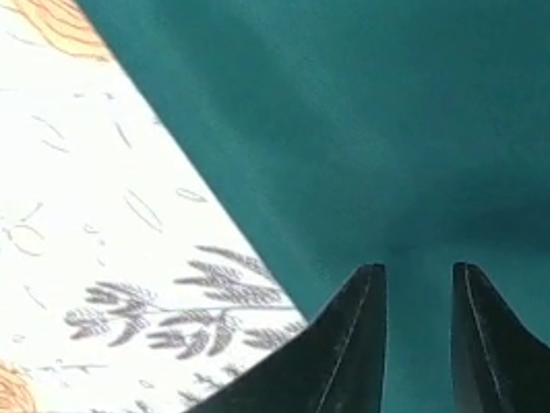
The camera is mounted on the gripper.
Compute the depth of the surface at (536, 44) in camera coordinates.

13.0 cm.

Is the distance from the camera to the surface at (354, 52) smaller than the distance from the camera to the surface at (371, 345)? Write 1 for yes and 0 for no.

0

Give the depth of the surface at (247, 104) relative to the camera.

15.6 cm.

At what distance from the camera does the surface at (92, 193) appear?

18.8 cm.

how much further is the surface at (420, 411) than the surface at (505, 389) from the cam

10.6 cm.

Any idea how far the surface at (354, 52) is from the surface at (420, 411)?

9.3 cm.

